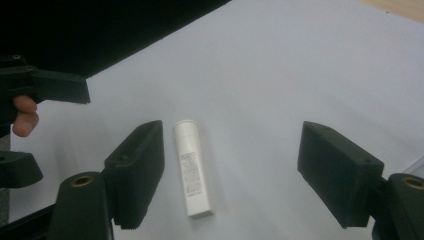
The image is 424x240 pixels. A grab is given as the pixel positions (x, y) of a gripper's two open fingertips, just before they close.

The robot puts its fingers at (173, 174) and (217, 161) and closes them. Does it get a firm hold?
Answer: Yes

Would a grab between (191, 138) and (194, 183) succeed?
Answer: No

